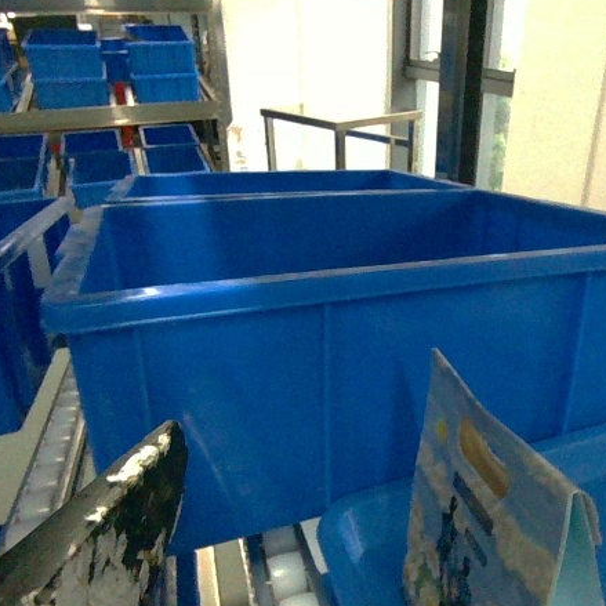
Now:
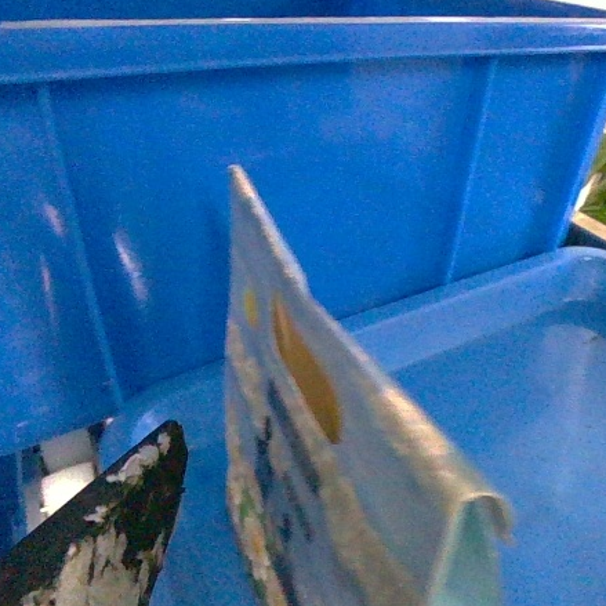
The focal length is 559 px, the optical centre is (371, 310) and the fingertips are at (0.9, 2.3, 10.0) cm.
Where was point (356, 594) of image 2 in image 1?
[518, 581]
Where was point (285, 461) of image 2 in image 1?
[466, 521]
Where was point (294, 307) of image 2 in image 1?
[478, 422]
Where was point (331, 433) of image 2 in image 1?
[500, 491]
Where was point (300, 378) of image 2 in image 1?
[478, 466]
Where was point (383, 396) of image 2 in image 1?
[533, 456]
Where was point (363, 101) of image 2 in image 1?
[500, 304]
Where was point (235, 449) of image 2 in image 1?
[417, 534]
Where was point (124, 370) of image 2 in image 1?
[334, 481]
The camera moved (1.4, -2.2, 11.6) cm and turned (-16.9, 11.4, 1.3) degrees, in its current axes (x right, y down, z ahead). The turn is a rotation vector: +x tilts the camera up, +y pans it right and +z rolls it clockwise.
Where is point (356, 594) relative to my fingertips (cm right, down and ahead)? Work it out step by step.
In image 1: (518, 581)
Lens distortion: small
Corrected for the turn = (518, 581) rotated by (16.9, -11.4, -1.3) degrees = (399, 391)
Parallax in y = 391 - 594 = -203 px
Pixels from centre = 391 - 310 = 81 px
Depth = (focal length · move down - pixels from centre · move ahead) / parallax = (559 · (-2.2) - 81 · 11.6) / (-203) = (-1229.8 - 939.6) / (-203) = -2169.4 / (-203) = 10.7 cm
Right of the camera = (x - centre x) · depth / focal length = (356 - 371) · 10.7 / 559 = -0.3 cm
Down from the camera = (y - centre y) · depth / focal length = (594 - 310) · 10.7 / 559 = 5.4 cm
From the fingertips = (right, down, depth) - fingertips = (-0.3, 5.4, 10.7) - (0.9, 2.3, 10.0) = (-1.2, 3.1, 0.7) cm
Would closing now pinch that exact spot? no
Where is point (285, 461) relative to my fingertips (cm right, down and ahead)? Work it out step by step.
In image 1: (466, 521)
Lens distortion: small
Corrected for the turn = (466, 521) rotated by (16.9, -11.4, -1.3) degrees = (353, 344)
Parallax in y = 344 - 461 = -117 px
Pixels from centre = 344 - 310 = 34 px
Depth = (focal length · move down - pixels from centre · move ahead) / parallax = (559 · (-2.2) - 34 · 11.6) / (-117) = (-1229.8 - 394.4) / (-117) = -1624.2 / (-117) = 13.9 cm
Right of the camera = (x - centre x) · depth / focal length = (285 - 371) · 13.9 / 559 = -2.1 cm
Down from the camera = (y - centre y) · depth / focal length = (461 - 310) · 13.9 / 559 = 3.8 cm
From the fingertips = (right, down, depth) - fingertips = (-2.1, 3.8, 13.9) - (0.9, 2.3, 10.0) = (-3.0, 1.5, 3.9) cm
Would closing now pinch that exact spot? no
